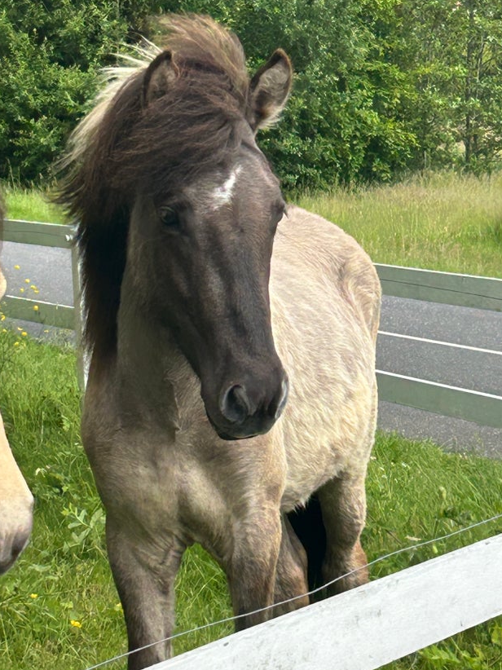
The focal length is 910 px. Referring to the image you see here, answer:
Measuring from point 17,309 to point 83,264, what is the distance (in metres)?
5.03

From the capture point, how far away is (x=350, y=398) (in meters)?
3.84

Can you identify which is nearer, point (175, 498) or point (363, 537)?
point (175, 498)

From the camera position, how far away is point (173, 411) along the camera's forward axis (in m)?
2.92

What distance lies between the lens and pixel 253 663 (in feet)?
6.12

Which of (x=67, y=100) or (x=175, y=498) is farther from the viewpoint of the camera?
(x=67, y=100)

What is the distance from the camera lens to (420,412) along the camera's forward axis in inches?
308

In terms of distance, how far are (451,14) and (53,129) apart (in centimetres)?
1345

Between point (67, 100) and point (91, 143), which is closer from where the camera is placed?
point (91, 143)

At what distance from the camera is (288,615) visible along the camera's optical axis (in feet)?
6.34

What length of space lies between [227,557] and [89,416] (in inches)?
26.6

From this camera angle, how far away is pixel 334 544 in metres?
3.99

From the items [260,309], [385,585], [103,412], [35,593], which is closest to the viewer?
[385,585]

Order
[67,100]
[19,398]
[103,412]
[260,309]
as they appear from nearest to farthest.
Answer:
[260,309] → [103,412] → [19,398] → [67,100]

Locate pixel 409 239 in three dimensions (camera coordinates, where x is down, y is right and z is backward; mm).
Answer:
(-1450, 2401, -13758)

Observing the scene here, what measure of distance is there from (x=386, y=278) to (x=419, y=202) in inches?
391

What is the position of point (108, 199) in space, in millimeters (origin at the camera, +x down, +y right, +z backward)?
(-440, -462, -2960)

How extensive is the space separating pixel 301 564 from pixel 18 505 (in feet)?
6.76

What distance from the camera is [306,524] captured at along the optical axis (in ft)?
13.7

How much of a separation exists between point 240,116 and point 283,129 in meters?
19.8

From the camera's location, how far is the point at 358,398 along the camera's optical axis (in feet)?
12.9

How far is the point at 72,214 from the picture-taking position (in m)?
3.18

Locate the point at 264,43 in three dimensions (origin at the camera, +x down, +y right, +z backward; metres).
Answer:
(-7.22, 0.33, -22.59)
